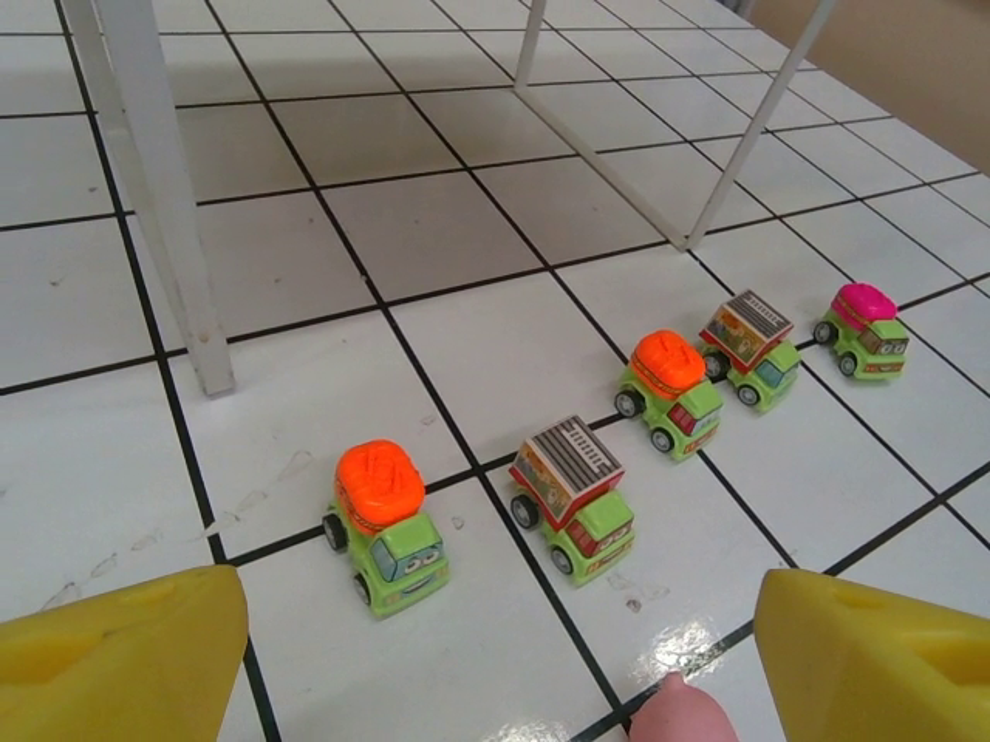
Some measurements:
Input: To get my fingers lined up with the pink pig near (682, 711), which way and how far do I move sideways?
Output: Something like 5.5 cm to the right.
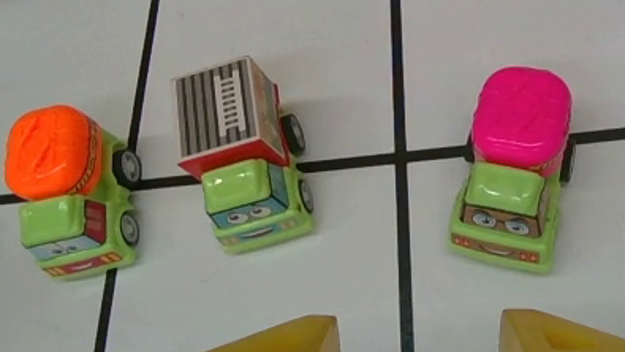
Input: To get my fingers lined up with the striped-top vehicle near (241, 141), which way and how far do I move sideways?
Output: Something like 4.8 cm to the left.
